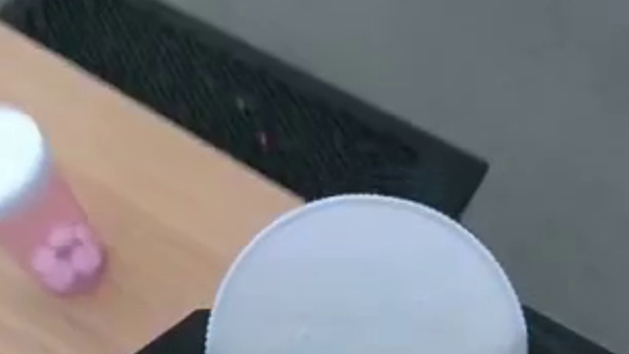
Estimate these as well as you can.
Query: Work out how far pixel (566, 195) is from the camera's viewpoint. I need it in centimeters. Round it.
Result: 109
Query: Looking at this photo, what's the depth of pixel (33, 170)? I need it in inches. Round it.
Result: 6
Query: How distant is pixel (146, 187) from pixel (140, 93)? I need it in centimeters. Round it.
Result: 56
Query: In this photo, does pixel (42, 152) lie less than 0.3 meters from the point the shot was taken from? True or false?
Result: true
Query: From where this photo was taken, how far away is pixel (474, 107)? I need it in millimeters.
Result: 1171
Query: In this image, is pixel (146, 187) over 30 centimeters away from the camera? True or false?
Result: false
